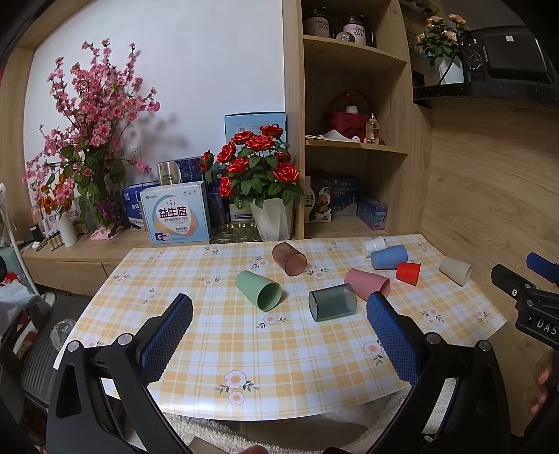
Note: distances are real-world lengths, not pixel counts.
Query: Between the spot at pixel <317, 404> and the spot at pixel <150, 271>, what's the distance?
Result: 604 mm.
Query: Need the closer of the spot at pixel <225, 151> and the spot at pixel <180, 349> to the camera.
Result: The spot at pixel <180, 349>.
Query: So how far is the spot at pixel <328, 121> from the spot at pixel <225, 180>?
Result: 536 mm.
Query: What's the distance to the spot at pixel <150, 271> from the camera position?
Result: 600 mm.
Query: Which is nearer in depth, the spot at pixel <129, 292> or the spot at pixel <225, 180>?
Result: The spot at pixel <129, 292>.
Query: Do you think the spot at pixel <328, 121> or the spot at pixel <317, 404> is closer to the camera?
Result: The spot at pixel <317, 404>.
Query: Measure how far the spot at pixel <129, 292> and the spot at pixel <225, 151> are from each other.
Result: 520 mm.
